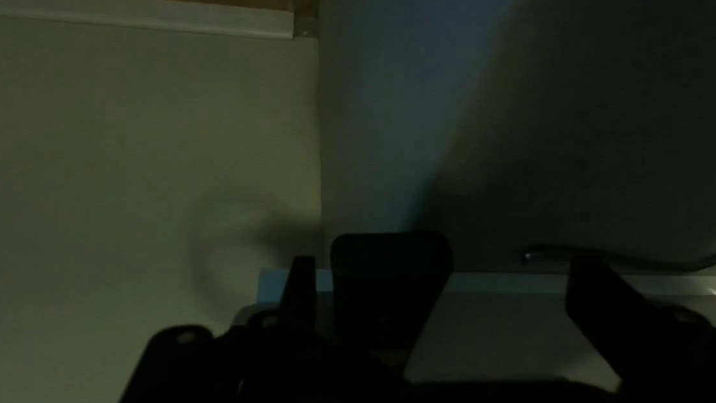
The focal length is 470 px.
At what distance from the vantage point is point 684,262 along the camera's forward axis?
26.7cm

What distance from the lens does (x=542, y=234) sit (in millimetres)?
237

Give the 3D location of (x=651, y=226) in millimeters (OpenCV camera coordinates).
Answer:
(145, 12, 234)

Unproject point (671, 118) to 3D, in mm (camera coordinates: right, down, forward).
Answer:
(113, -30, 172)

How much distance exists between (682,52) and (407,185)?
0.337 feet

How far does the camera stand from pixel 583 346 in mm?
349

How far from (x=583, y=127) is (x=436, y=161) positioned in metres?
0.05

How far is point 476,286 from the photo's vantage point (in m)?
0.26

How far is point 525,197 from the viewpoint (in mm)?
210

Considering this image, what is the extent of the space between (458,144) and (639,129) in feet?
0.22

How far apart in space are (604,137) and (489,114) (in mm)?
49

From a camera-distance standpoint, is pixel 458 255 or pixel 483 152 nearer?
pixel 483 152

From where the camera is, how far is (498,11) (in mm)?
134

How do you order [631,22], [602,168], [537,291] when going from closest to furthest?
[631,22] < [602,168] < [537,291]

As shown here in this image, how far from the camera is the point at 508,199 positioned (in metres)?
0.21

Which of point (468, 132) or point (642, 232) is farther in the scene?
point (642, 232)

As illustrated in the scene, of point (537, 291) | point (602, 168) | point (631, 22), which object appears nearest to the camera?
point (631, 22)

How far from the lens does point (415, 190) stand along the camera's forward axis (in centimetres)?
20.3

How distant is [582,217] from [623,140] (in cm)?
5.6

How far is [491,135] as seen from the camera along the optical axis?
0.576 ft

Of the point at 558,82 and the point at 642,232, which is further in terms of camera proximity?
the point at 642,232

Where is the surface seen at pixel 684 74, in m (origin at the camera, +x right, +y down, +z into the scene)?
(0.106, -0.041, 0.154)

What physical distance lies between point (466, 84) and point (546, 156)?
5.4 cm
